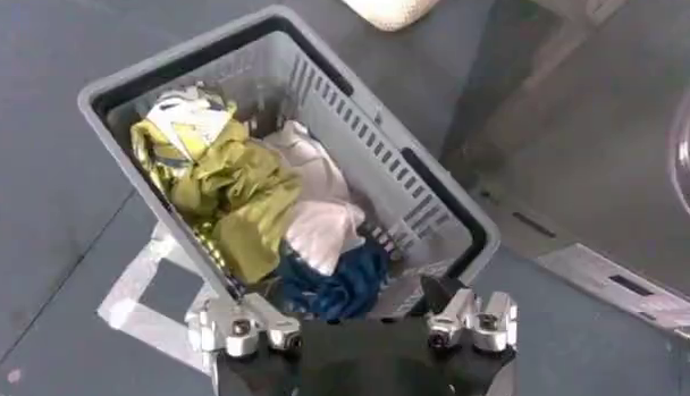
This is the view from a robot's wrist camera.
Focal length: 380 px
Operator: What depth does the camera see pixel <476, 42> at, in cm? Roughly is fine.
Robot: about 94 cm
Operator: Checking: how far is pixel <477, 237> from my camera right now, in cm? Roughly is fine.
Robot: about 46 cm
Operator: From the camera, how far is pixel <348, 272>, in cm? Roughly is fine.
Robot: about 54 cm
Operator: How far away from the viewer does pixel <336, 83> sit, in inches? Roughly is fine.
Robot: about 21 in
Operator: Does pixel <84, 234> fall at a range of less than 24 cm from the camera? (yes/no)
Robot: no
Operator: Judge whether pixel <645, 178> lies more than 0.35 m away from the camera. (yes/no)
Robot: yes
